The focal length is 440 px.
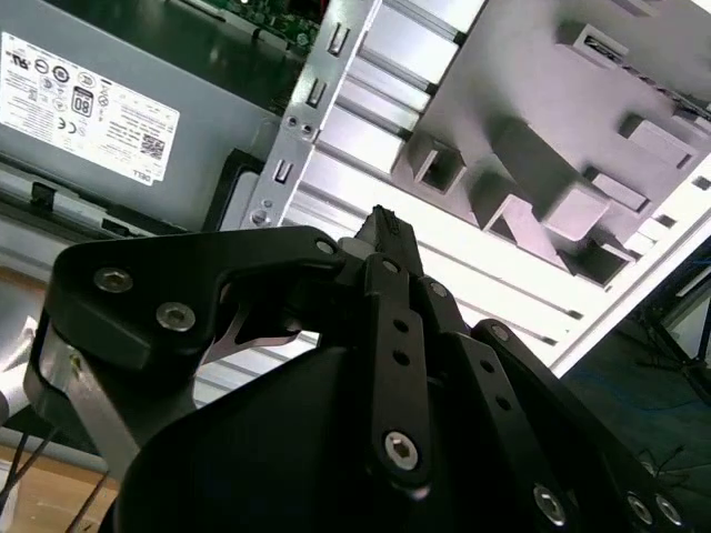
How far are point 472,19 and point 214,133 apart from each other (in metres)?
0.215

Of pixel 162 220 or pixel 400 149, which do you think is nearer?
pixel 162 220

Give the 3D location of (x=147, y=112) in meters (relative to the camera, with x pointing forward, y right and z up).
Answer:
(0.199, -0.094, 0.069)

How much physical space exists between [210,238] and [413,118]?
282 mm

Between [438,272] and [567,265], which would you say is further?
[438,272]

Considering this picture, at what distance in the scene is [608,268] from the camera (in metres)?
0.372

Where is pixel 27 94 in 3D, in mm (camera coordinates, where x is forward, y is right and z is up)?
(197, -148, 76)

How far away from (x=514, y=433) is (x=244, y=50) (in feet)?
1.026

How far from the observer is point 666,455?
1.828m

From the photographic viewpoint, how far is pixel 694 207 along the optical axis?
1.237ft

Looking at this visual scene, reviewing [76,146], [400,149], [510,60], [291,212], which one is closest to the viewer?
[76,146]

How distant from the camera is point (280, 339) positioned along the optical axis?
115mm

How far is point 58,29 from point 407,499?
223 mm

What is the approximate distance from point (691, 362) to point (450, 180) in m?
1.167

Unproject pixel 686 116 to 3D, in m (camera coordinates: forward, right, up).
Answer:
(0.320, 0.244, 0.108)

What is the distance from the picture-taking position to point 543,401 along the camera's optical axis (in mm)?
104

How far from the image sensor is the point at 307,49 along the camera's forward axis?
311 mm

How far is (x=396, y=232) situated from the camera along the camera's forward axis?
0.491 feet

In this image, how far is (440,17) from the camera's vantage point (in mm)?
311

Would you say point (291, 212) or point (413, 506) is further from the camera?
point (291, 212)

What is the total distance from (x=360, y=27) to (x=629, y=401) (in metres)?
1.919

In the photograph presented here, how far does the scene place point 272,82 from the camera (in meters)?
0.310

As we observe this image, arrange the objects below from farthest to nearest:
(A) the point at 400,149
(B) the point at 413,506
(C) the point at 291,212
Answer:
(C) the point at 291,212 → (A) the point at 400,149 → (B) the point at 413,506
